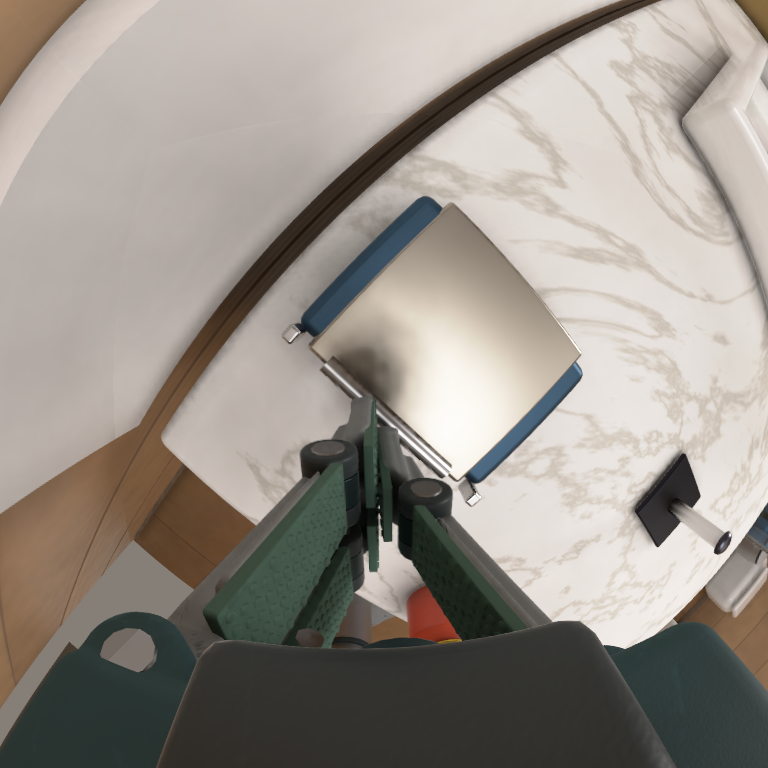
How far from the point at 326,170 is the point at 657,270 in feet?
0.99

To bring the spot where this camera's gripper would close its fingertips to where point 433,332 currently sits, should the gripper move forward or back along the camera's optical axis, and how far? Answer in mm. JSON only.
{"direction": "forward", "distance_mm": 23}

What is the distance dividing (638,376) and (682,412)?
9.4cm

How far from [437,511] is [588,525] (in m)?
0.29

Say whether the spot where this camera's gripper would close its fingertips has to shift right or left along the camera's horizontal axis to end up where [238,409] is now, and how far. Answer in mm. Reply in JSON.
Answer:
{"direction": "left", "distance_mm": 110}

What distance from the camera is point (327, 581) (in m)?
0.10

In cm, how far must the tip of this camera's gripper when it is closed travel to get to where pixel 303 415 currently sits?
10.4

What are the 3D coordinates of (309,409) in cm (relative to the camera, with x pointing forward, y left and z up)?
(25.6, 5.6, -1.9)

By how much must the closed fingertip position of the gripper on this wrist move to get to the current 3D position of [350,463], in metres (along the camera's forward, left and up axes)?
(-0.062, 0.007, 0.015)

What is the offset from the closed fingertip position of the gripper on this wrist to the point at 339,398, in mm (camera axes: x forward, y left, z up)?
(84, 29, 30)

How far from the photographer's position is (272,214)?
18.9 centimetres

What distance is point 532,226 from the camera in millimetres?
232

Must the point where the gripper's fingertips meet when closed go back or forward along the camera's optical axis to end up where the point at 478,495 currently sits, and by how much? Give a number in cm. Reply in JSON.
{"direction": "forward", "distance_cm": 3.5}

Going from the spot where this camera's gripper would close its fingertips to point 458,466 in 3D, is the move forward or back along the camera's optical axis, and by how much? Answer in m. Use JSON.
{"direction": "forward", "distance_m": 0.042}

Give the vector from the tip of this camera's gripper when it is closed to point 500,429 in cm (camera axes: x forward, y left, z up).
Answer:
(3.8, -7.8, 1.2)

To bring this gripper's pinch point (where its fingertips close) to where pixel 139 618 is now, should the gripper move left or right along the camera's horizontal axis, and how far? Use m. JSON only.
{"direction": "left", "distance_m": 0.037}

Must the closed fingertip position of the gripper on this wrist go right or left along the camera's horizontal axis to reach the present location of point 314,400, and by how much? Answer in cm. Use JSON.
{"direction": "left", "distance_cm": 4.8}

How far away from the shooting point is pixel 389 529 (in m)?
0.13

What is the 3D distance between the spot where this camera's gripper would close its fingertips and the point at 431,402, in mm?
54

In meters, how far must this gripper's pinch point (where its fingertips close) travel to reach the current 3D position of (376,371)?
0.06
